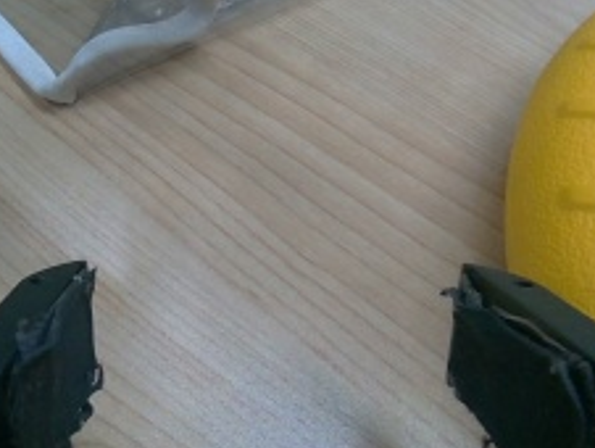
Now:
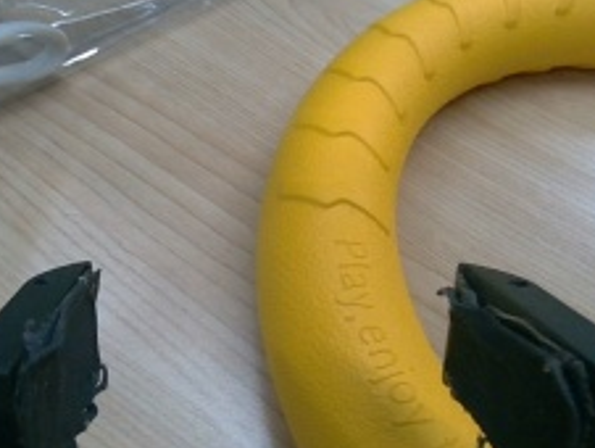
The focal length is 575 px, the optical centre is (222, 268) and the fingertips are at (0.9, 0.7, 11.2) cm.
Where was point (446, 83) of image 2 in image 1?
out of view
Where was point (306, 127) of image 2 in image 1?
[584, 116]
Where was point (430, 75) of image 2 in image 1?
out of view
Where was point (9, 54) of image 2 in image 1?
[133, 13]
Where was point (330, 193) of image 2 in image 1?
out of view
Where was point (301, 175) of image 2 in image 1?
out of view
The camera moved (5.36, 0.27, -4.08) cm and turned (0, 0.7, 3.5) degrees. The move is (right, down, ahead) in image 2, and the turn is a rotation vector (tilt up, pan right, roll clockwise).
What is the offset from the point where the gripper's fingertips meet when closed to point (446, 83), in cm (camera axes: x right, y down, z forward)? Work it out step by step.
Match in image 1: out of view, so can't triangulate
Estimated depth ≈ 19.5 cm
Right of the camera = (x - centre x) × depth / focal length = (446 - 222) × 19.5 / 575 = 7.6 cm
Down from the camera = (y - centre y) × depth / focal length = (83 - 268) × 19.5 / 575 = -6.3 cm
Offset = (right, down, depth) - fingertips = (7.6, -6.3, 19.5) - (0.9, 0.7, 11.2) = (6.7, -7.0, 8.3) cm
Between the fingers? no
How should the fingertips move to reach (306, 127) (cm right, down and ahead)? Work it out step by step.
Match in image 1: (584, 116)
Lens distortion: small
Corrected for the turn = (584, 116) rotated by (0, -0.7, -3.5) degrees = (564, 96)
Parallax in x = 564 - 306 = 258 px
Pixels from centre = 564 - 222 = 342 px
Depth = (focal length × move right - pixels from centre × move ahead) / parallax = (575 × 5.36 - 342 × (-4.08)) / 258 = (3082 - (-1395.36)) / 258 = 4477.36 / 258 = 17.4 cm
Right of the camera = (x - centre x) × depth / focal length = (306 - 222) × 17.4 / 575 = 2.5 cm
Down from the camera = (y - centre y) × depth / focal length = (127 - 268) × 17.4 / 575 = -4.3 cm
Offset = (right, down, depth) - fingertips = (2.5, -4.3, 17.4) - (0.9, 0.7, 11.2) = (1.6, -5.0, 6.2) cm
Between the fingers? no
